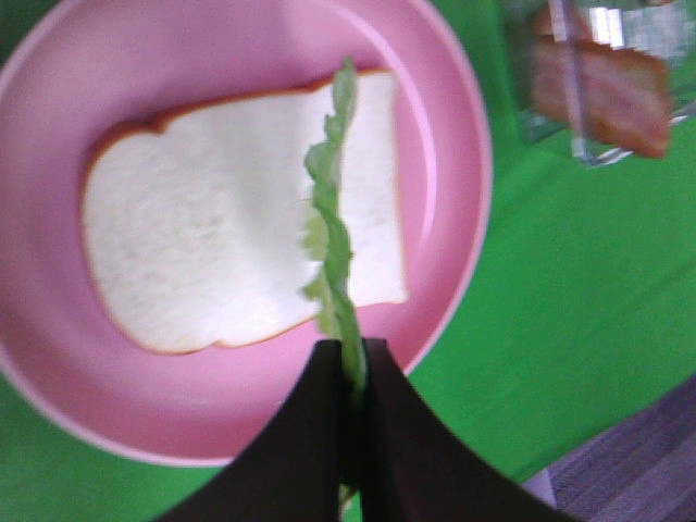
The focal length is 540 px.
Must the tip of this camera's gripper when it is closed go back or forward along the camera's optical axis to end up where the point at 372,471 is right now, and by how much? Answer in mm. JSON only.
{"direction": "back", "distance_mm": 39}

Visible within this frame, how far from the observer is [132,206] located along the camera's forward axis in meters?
0.20

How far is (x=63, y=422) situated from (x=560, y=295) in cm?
27.5

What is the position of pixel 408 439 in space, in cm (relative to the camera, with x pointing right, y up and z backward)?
(0.9, -2.9, -7.8)

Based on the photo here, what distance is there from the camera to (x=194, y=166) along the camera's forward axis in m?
0.20

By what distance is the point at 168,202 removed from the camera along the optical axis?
20.2 cm

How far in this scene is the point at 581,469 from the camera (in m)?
1.61

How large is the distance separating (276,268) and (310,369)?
0.12 metres

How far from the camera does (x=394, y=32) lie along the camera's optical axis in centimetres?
22.7

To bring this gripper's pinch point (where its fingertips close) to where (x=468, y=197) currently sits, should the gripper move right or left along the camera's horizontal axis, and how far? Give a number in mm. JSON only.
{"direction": "right", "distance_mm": 59}

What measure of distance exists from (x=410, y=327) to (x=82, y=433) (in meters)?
0.15

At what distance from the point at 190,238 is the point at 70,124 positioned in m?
0.06

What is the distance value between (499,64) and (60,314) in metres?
0.23

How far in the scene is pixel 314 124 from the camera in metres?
0.22

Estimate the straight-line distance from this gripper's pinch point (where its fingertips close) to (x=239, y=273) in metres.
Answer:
0.11

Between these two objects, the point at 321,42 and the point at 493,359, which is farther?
the point at 493,359

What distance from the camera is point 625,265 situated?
0.35 m

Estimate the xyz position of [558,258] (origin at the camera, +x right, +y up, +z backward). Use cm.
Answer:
(12.9, -1.3, -32.7)

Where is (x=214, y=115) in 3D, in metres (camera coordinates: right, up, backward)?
(-0.049, 0.046, -0.202)

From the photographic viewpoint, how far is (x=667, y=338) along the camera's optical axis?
15.32 inches

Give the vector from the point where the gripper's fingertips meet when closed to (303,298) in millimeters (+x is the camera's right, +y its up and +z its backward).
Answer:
(-18, 5, -113)

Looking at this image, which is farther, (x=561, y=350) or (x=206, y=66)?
(x=561, y=350)

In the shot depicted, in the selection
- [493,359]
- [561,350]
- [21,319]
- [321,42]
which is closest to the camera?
[21,319]

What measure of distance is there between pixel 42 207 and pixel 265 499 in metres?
0.17

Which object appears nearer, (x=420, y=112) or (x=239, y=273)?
(x=239, y=273)

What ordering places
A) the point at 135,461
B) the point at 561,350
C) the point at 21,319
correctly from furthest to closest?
the point at 561,350 → the point at 135,461 → the point at 21,319

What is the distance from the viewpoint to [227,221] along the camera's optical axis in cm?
21.2
